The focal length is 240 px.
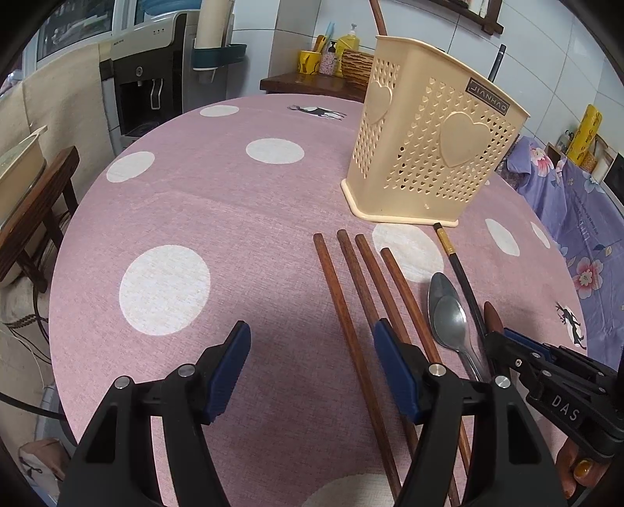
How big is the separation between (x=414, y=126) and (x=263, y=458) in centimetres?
21.7

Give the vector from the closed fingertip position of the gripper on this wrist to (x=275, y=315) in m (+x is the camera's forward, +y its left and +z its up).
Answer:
(0.008, 0.021, 0.003)

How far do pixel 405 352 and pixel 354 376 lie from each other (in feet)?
0.166

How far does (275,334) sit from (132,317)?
0.094 meters

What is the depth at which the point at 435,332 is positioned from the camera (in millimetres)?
140

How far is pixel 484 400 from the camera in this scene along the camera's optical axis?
5.4 centimetres

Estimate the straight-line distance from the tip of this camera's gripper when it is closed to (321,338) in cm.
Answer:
1.2

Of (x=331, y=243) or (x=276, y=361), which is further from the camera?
(x=331, y=243)

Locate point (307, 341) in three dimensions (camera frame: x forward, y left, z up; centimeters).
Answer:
(13.2, 0.3, -4.6)

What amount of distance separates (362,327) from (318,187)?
14.1 centimetres

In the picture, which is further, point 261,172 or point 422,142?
point 261,172

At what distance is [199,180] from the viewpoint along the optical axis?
205 millimetres

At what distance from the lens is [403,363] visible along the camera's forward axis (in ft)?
0.253

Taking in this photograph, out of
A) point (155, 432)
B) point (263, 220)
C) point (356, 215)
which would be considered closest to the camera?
point (155, 432)

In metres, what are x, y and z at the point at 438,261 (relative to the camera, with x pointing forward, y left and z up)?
(0.191, -0.111, 0.001)

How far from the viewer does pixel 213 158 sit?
0.232 m

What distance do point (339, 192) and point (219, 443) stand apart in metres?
0.222

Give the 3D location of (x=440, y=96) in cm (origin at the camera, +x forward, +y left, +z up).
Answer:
(11.2, -8.4, 10.9)

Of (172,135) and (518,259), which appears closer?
(518,259)

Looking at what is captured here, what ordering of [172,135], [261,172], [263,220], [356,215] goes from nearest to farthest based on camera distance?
[263,220] < [356,215] < [261,172] < [172,135]

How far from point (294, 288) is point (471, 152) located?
17.9 cm

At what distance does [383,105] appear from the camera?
13.7 centimetres

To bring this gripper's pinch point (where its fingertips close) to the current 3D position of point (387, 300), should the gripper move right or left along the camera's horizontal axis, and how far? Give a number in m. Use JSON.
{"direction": "right", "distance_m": 0.050}

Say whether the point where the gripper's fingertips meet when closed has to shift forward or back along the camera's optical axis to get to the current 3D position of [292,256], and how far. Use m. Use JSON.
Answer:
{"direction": "forward", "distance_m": 0.036}

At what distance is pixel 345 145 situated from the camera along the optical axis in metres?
0.300

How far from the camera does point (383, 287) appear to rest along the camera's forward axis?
0.159 metres

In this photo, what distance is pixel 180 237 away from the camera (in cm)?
16.0
